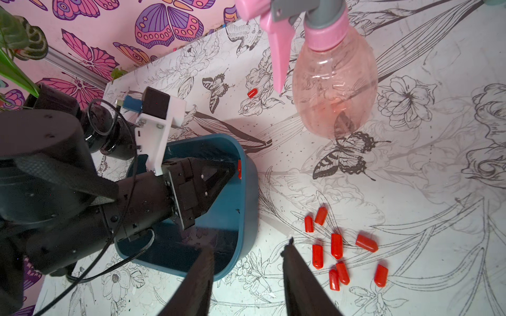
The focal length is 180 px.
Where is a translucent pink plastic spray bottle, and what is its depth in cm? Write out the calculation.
Position in the image: (336, 69)
Edge pixels: (273, 76), (359, 35)
Size in pixels = sqrt((359 - 273)^2 + (76 - 35)^2) = 95 px
Real size: about 7.8 cm
Distance from the camera = focal length * real size / size in pixels = 180 * 7.8 / 95 = 14.8 cm
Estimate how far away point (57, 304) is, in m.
0.427
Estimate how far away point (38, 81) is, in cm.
55.5
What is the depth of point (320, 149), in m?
0.237
